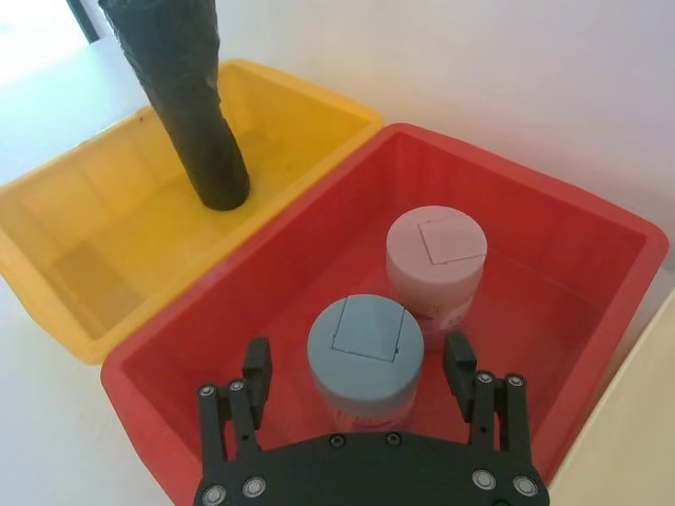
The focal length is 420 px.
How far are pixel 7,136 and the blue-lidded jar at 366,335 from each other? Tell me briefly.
I'd say 0.535 m.
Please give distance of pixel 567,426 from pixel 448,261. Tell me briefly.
approx 0.087 m
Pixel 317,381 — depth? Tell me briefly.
Close to 0.177 m.
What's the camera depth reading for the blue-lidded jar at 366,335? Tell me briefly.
The camera is 0.184 m from the blue-lidded jar at 366,335.
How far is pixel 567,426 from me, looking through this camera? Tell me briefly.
Roughly 0.170 m.
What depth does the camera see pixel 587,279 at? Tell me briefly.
0.266 m.
